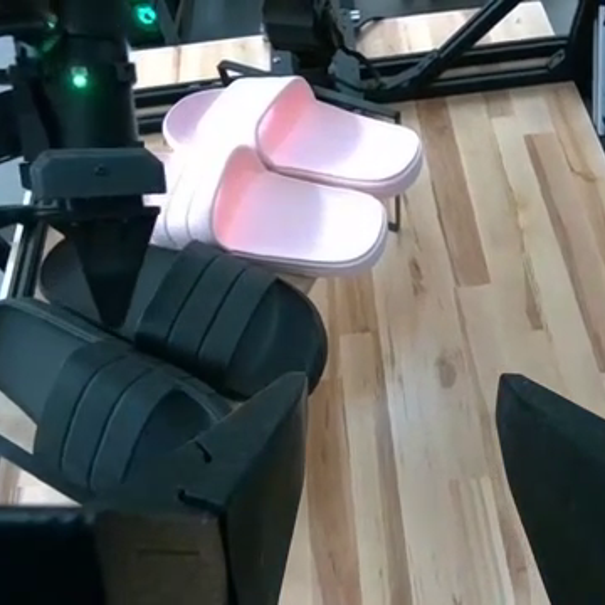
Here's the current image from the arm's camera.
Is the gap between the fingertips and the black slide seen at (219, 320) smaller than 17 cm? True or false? false
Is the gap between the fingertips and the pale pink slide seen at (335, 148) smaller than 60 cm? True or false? true
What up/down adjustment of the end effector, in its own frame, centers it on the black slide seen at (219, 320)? down: 9.1 cm
